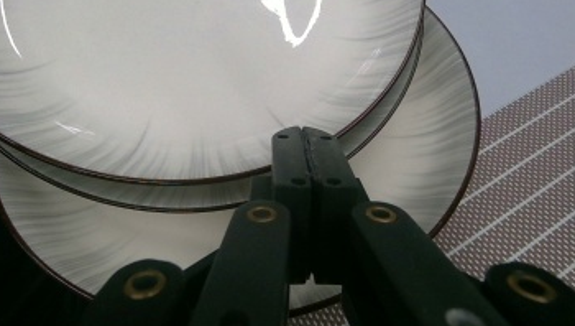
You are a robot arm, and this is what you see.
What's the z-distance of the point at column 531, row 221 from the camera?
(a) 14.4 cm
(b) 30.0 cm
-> a
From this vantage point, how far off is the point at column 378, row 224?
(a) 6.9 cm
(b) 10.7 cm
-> a
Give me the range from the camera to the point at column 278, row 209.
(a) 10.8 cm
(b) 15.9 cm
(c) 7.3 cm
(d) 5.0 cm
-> c
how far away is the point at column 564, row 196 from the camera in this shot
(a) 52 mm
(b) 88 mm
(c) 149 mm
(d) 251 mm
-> c
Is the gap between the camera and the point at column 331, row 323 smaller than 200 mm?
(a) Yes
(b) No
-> a
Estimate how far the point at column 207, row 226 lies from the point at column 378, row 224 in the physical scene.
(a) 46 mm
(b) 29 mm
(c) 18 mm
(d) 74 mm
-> d
